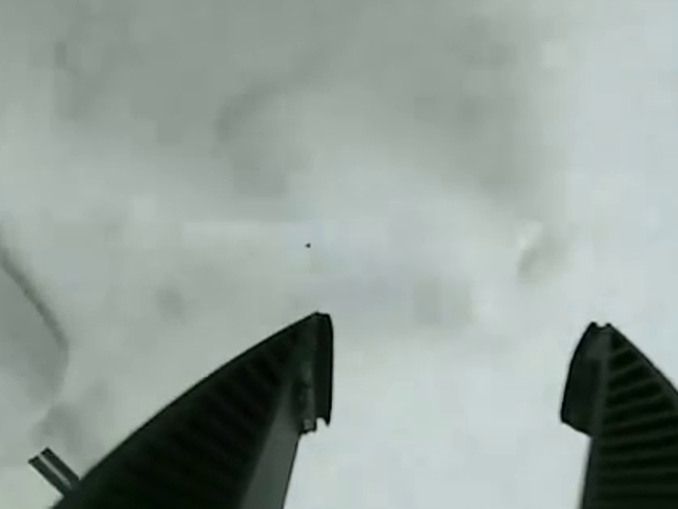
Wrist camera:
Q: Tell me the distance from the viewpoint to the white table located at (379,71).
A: Approx. 14.1 centimetres
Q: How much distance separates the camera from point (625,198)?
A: Approx. 15.1 centimetres
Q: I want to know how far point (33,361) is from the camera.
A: Approx. 16.4 centimetres
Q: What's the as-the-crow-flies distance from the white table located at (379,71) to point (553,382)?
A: Approx. 8.1 centimetres
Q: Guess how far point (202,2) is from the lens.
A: Approx. 13.7 centimetres
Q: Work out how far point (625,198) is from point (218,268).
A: Approx. 8.8 centimetres
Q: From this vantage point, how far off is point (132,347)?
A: Approx. 17.0 centimetres
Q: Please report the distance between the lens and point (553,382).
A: Approx. 16.7 centimetres
